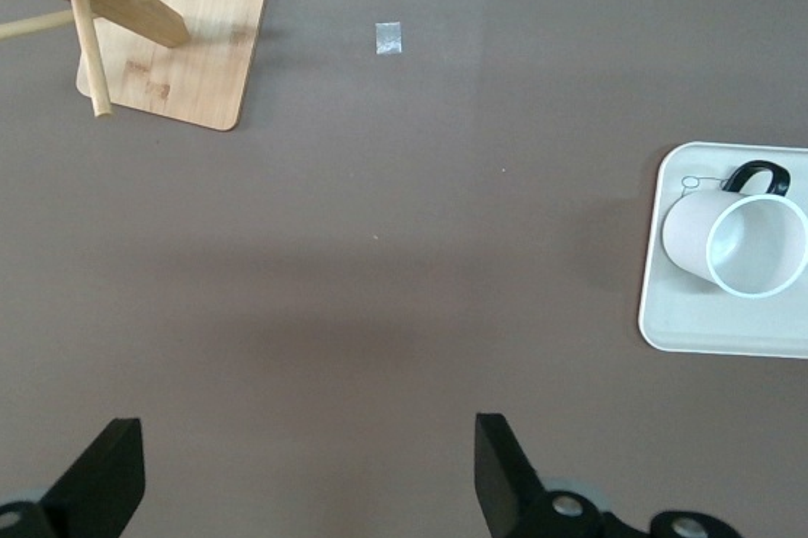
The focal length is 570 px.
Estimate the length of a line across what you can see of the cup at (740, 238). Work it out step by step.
Actual span ≈ 10.5 cm
Edge pixels: (715, 191), (771, 294)
Apparent span = √((771 - 715)² + (294 - 191)²) = 117 px
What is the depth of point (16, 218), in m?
0.57
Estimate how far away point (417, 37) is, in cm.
54.9
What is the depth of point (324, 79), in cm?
55.4
